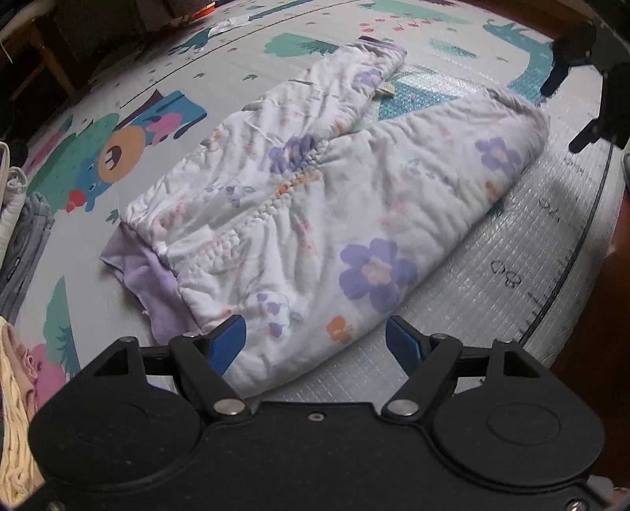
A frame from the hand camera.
Prompt: Which is the more distant of pixel x=486, y=171 and pixel x=422, y=484?
(1) pixel x=486, y=171
(2) pixel x=422, y=484
Response: 1

Prompt: Which is the more distant of pixel x=136, y=363 and pixel x=156, y=203?
(1) pixel x=156, y=203
(2) pixel x=136, y=363
Response: 1

Prompt: Which is the more distant of pixel x=158, y=32 and pixel x=179, y=476?
(1) pixel x=179, y=476
(2) pixel x=158, y=32
Response: 2

Prompt: What's the camera's distance to pixel x=135, y=122?
(1) 16.2 inches
(2) 23.5 inches
Response: 1

Prompt: For the log: distance between pixel x=135, y=122 and pixel x=486, y=171?
(1) 37.6 inches
(2) 21.0 inches
Response: 2

